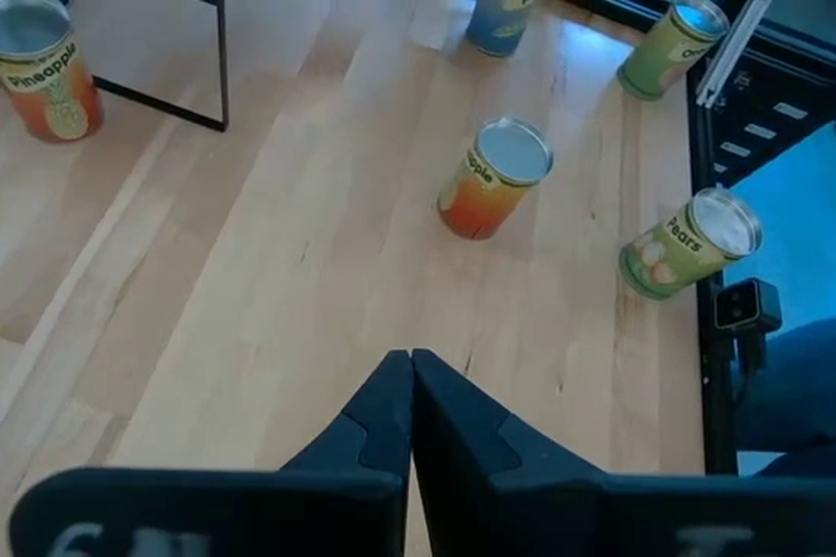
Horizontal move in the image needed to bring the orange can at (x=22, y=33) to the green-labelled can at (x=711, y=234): right.
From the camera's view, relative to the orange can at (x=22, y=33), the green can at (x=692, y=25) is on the right.
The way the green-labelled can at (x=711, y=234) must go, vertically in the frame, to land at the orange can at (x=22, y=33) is up.
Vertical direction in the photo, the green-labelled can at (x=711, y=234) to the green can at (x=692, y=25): up.
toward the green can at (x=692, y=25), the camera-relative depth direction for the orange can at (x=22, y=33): farther
